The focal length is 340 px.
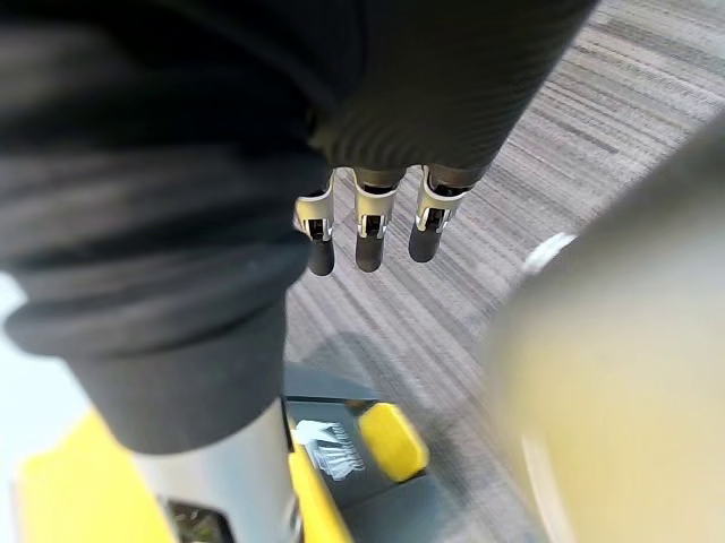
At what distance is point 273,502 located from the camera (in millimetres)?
71

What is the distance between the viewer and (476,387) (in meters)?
0.565

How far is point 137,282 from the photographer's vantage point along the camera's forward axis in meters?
0.046

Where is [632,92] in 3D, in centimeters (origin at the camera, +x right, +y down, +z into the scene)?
(46.5, -32.0, 56.1)

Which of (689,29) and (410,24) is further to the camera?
(689,29)

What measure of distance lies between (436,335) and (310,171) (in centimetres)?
59.4

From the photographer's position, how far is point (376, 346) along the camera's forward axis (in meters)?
0.670

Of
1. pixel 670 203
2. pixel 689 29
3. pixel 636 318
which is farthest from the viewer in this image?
pixel 689 29

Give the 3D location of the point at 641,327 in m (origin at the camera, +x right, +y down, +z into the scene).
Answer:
(0.127, 0.018, 0.149)

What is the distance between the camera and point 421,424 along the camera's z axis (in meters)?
0.593

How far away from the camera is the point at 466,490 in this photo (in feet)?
1.758

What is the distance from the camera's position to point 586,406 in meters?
0.162

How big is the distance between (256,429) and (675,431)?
162 millimetres

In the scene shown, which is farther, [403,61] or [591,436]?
[591,436]

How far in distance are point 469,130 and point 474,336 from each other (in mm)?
561

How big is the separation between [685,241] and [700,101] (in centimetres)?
59.6

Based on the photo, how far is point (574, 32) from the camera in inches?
2.24
